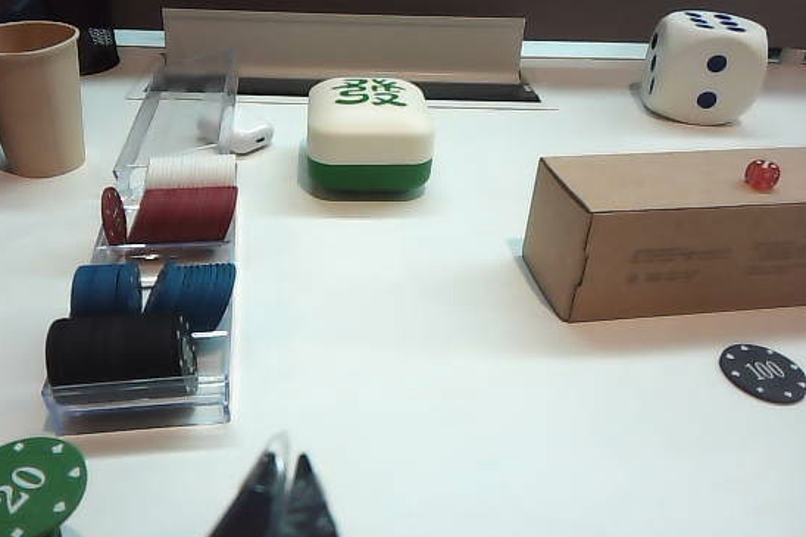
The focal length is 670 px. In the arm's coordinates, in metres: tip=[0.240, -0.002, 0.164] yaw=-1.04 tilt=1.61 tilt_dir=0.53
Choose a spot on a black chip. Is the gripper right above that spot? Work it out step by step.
Black chip: pixel (762, 372)
Spot straight below the gripper: below the picture
Offset right in the picture ≈ 0.206 m
Offset up in the picture ≈ 0.190 m
Picture right, in the arm's axes = (cos(yaw), sin(yaw)) = (cos(-1.04), sin(-1.04)) = (0.506, -0.862)
Picture up, in the arm's axes = (-sin(yaw), cos(yaw)) = (0.862, 0.506)
Move = offset right * picture right + offset up * picture up = 0.206 * (0.506, -0.862) + 0.190 * (0.862, 0.506) = (0.268, -0.081) m
Target = tip + move = (0.240, -0.002) + (0.268, -0.081) = (0.508, -0.083) m
Length of the move = sqrt(0.268^2 + (-0.081)^2) = 0.280 m
Lined up (within 0.02 m)? 0.280 >= 0.02, so no
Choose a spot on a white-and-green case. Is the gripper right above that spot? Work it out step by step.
White-and-green case: pixel (369, 133)
Spot straight below the gripper: below the picture
Offset right in the picture ≈ 0.018 m
Offset up in the picture ≈ 0.345 m
Picture right, in the arm's axes = (cos(yaw), sin(yaw)) = (cos(-1.04), sin(-1.04)) = (0.506, -0.862)
Picture up, in the arm's axes = (-sin(yaw), cos(yaw)) = (0.862, 0.506)
Move = offset right * picture right + offset up * picture up = 0.018 * (0.506, -0.862) + 0.345 * (0.862, 0.506) = (0.306, 0.159) m
Target = tip + move = (0.240, -0.002) + (0.306, 0.159) = (0.546, 0.157) m
Length of the move = sqrt(0.306^2 + 0.159^2) = 0.345 m
Lined up (within 0.02 m)? 0.345 >= 0.02, so no
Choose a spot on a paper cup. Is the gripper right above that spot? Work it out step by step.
Paper cup: pixel (25, 94)
Spot straight below the gripper: below the picture
Offset right in the picture ≈ -0.207 m
Offset up in the picture ≈ 0.358 m
Picture right, in the arm's axes = (cos(yaw), sin(yaw)) = (cos(-1.04), sin(-1.04)) = (0.506, -0.862)
Picture up, in the arm's axes = (-sin(yaw), cos(yaw)) = (0.862, 0.506)
Move = offset right * picture right + offset up * picture up = -0.207 * (0.506, -0.862) + 0.358 * (0.862, 0.506) = (0.204, 0.360) m
Target = tip + move = (0.240, -0.002) + (0.204, 0.360) = (0.444, 0.358) m
Length of the move = sqrt(0.204^2 + 0.360^2) = 0.414 m
Lined up (within 0.02 m)? 0.414 >= 0.02, so no
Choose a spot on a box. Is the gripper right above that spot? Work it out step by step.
Box: pixel (667, 234)
Spot straight below the gripper: below the picture
Offset right in the picture ≈ 0.165 m
Offset up in the picture ≈ 0.230 m
Picture right, in the arm's axes = (cos(yaw), sin(yaw)) = (cos(-1.04), sin(-1.04)) = (0.506, -0.862)
Picture up, in the arm's axes = (-sin(yaw), cos(yaw)) = (0.862, 0.506)
Move = offset right * picture right + offset up * picture up = 0.165 * (0.506, -0.862) + 0.230 * (0.862, 0.506) = (0.282, -0.026) m
Target = tip + move = (0.240, -0.002) + (0.282, -0.026) = (0.522, -0.028) m
Length of the move = sqrt(0.282^2 + (-0.026)^2) = 0.283 m
Lined up (within 0.02 m)? 0.283 >= 0.02, so no
